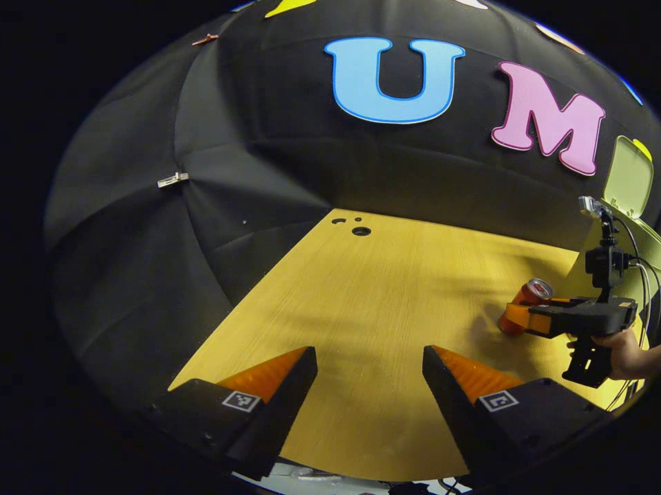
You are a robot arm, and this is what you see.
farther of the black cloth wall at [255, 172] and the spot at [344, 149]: black cloth wall at [255, 172]
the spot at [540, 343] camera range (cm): 22.5
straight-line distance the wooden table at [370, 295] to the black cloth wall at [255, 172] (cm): 55.0
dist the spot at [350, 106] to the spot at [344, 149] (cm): 13.9
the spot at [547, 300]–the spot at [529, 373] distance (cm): 14.7
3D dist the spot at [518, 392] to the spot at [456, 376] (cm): 4.2
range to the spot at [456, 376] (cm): 8.8
